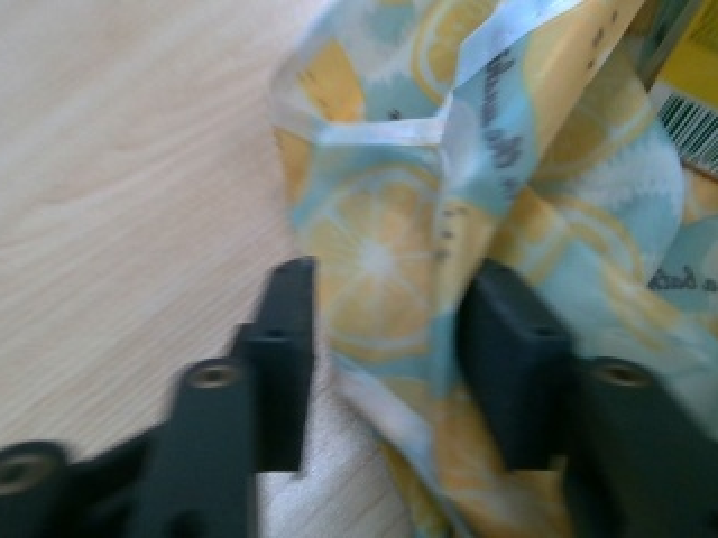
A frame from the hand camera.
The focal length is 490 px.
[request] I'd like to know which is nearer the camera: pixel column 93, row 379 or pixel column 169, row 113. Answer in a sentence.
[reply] Checking pixel column 93, row 379 against pixel column 169, row 113, the one with less depth is pixel column 93, row 379.
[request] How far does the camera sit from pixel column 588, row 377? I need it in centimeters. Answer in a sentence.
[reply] The camera's distance to pixel column 588, row 377 comes out to 6.9 centimetres.
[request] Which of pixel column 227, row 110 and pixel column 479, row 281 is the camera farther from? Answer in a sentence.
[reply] Between pixel column 227, row 110 and pixel column 479, row 281, the greater distance from the camera belongs to pixel column 227, row 110.
